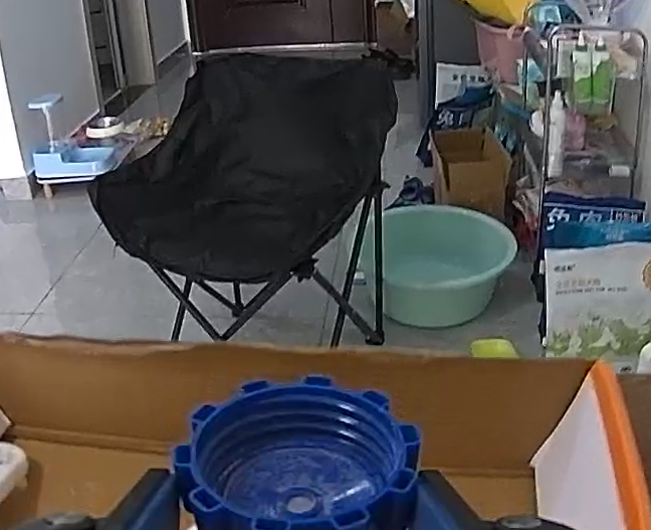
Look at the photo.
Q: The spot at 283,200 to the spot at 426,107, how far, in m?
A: about 1.48 metres
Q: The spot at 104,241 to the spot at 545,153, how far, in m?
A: about 1.38 metres
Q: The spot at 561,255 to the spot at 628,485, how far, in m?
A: about 1.30 metres
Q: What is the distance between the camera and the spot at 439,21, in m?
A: about 2.71 metres
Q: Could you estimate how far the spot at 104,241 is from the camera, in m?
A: about 2.34 metres
